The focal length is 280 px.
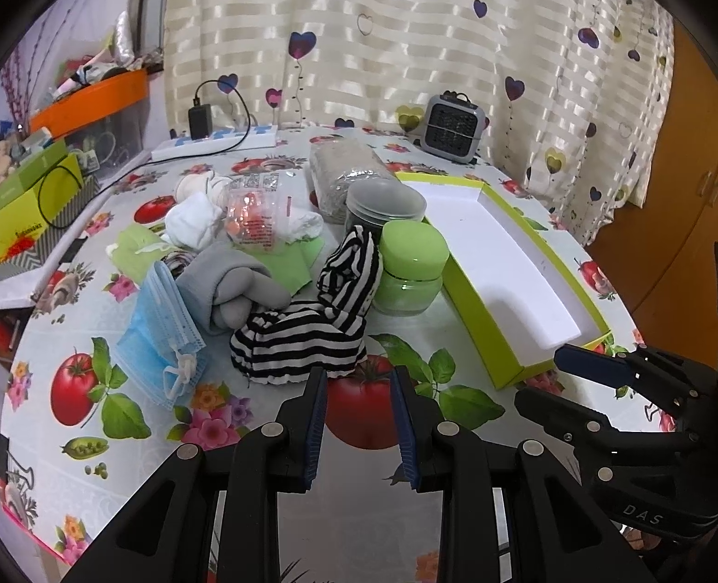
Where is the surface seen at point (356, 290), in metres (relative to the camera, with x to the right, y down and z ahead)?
(-0.002, -0.001, 0.187)

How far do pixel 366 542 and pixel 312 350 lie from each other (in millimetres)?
121

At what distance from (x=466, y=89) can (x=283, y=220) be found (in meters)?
0.607

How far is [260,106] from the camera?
50.5cm

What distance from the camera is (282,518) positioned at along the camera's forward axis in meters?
0.114

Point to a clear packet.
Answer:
(256,215)

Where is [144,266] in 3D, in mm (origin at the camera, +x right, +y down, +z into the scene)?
(-174, -22, 183)

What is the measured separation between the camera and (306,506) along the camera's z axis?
12.1 centimetres

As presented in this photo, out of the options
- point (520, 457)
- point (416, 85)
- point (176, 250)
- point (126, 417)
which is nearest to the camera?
point (520, 457)

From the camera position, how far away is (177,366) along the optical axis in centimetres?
13.2

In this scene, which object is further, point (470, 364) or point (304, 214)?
point (304, 214)

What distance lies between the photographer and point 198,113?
0.386 m

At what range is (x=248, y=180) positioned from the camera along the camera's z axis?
23.5cm

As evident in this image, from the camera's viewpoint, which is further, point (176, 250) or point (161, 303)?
point (176, 250)

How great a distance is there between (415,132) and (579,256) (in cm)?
47.1

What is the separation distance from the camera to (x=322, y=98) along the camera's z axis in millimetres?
515

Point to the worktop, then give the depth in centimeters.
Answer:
(514, 422), 16.8 centimeters

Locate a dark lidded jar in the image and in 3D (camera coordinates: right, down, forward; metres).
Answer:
(385,206), at (0.022, -0.070, 0.224)

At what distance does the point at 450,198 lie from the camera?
377mm

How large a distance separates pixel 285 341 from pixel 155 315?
0.085 meters
